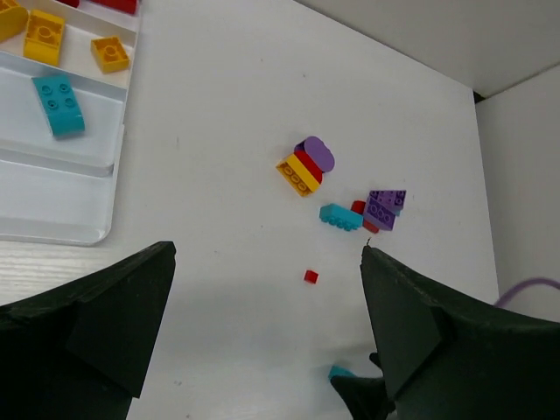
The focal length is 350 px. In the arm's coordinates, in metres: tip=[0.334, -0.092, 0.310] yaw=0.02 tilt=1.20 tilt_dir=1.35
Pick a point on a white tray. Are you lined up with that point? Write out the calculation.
White tray: pixel (52, 187)
Spot straight below the gripper: (141, 281)
Gap right in the picture ≈ -0.101 m
Gap up in the picture ≈ 0.095 m
Picture right, in the arm's axes = (cos(yaw), sin(yaw)) = (cos(0.02), sin(0.02)) = (1.000, 0.020)
Picture up, in the arm's axes = (-sin(yaw), cos(yaw)) = (-0.020, 1.000)
Move = gap right × picture right + gap up × picture up = -0.101 × (1.000, 0.020) + 0.095 × (-0.020, 1.000) = (-0.103, 0.093) m
New position = tip + move = (0.334, -0.092) + (-0.103, 0.093) = (0.231, 0.001) m
Length of the move = √((-0.103)² + 0.093²) = 0.139 m
Lined up (within 0.02 m)? 0.139 ≥ 0.02, so no
